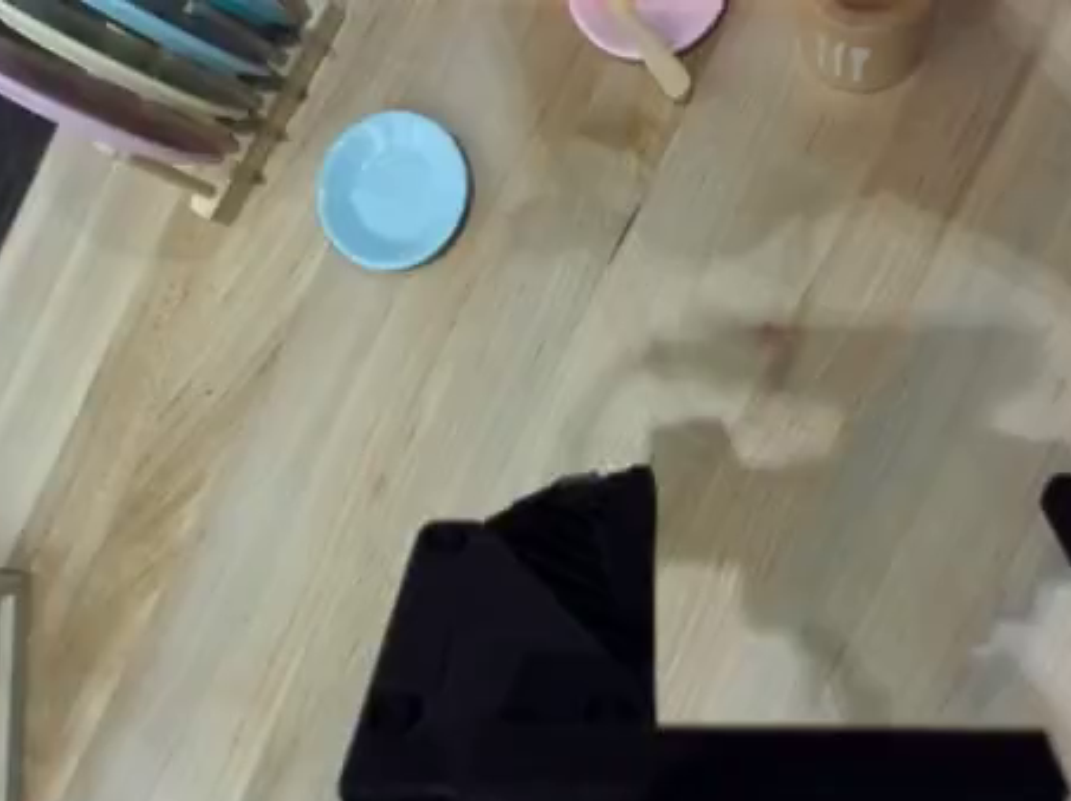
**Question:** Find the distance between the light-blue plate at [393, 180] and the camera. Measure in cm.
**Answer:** 43.1 centimeters.

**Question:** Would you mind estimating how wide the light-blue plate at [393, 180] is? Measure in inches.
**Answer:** 3.1 inches.

